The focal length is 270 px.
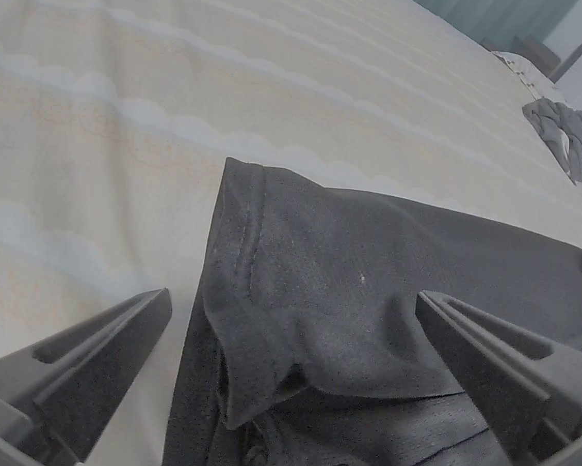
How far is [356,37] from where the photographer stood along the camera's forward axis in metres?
0.254

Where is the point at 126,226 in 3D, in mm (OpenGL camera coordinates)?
(-58, 0, -87)

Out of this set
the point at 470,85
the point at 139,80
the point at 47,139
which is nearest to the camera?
the point at 47,139

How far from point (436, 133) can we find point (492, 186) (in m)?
0.076

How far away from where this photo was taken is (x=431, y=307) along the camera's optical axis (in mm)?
89

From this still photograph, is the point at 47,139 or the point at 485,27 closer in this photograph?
the point at 47,139

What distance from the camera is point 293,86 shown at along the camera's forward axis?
160 mm

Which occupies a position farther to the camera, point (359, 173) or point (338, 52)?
point (338, 52)

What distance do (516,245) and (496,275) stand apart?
0.050 meters

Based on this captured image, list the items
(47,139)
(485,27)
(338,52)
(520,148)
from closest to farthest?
(47,139) → (338,52) → (520,148) → (485,27)

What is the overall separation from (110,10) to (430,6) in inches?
63.42

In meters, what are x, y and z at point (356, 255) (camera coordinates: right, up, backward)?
(0.029, -0.010, -0.118)

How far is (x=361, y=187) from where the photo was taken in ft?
0.475

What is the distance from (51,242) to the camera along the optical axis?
7.2cm

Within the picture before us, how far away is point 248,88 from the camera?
0.466ft

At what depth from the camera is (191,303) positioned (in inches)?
3.55

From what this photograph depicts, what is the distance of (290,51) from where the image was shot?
0.591 feet

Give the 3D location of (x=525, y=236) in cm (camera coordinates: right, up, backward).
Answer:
(20.0, -1.4, -18.7)

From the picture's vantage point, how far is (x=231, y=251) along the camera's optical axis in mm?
102

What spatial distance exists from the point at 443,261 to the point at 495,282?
5.3cm

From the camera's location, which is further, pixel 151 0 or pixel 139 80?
pixel 151 0

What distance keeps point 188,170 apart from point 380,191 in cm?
10.4

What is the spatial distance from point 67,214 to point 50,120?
0.160ft
